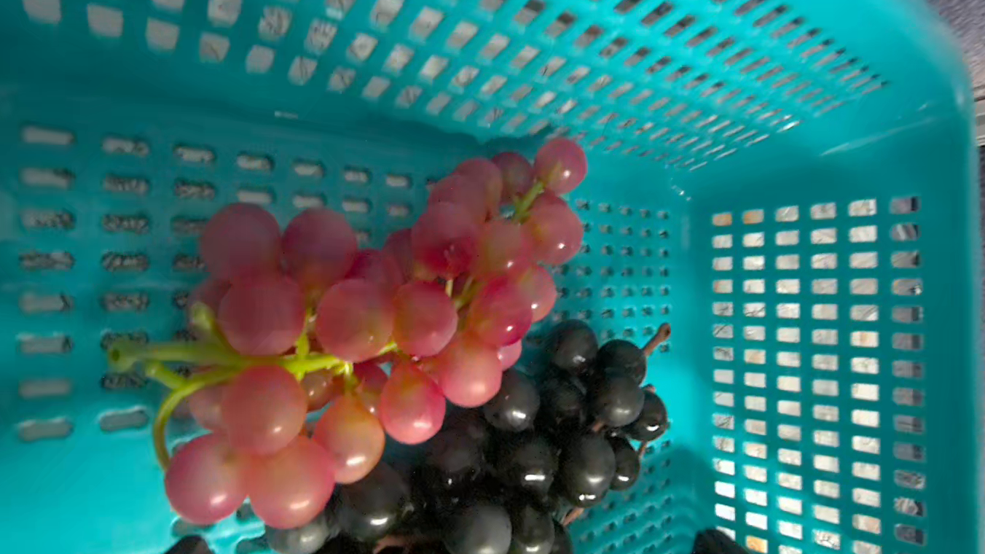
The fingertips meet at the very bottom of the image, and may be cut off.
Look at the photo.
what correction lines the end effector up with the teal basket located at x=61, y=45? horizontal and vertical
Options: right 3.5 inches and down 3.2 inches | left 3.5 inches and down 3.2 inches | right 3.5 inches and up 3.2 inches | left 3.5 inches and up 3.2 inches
left 3.5 inches and up 3.2 inches
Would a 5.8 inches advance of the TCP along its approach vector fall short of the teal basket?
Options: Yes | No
No
